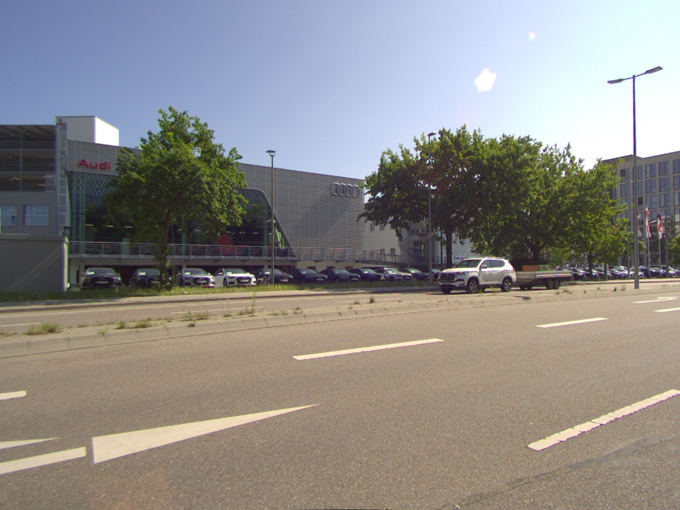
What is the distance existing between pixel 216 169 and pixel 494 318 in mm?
14641

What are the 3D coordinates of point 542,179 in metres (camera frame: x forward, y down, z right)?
(38.28, -6.71, 18.72)

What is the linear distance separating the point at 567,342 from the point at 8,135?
89479 millimetres

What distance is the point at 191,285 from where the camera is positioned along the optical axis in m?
22.3

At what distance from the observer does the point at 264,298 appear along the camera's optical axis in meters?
16.7

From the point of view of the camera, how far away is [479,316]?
33.5ft

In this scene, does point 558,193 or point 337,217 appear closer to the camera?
point 558,193

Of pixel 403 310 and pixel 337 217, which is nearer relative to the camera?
pixel 403 310

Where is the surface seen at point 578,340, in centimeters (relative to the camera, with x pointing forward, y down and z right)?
(758, 151, 438)

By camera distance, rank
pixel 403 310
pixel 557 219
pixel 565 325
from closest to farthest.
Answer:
pixel 565 325 < pixel 403 310 < pixel 557 219

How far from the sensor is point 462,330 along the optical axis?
8288 millimetres

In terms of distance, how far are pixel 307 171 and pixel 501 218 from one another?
2159cm

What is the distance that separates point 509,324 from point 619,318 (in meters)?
3.36

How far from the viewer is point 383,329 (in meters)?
8.35

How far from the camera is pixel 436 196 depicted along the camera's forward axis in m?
27.1

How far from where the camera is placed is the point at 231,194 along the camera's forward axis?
21.7 m

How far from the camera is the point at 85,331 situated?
271 inches

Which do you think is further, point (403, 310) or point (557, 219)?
point (557, 219)

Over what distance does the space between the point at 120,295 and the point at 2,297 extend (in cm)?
420

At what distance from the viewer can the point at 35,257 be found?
2029 centimetres

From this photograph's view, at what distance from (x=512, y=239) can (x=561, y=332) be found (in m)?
35.9

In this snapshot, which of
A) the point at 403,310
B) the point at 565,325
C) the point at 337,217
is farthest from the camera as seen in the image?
the point at 337,217

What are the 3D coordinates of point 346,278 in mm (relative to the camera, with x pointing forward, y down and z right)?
(29820, 1577, 471)
